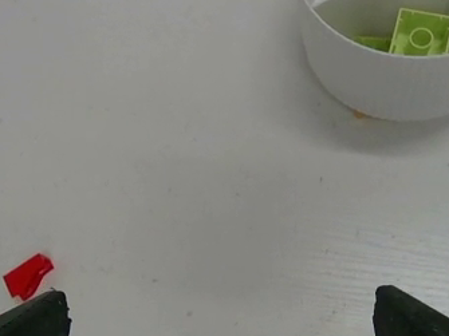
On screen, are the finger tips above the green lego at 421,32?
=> no
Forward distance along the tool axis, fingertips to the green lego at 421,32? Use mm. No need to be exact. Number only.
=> 199
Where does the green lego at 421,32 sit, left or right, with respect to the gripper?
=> right
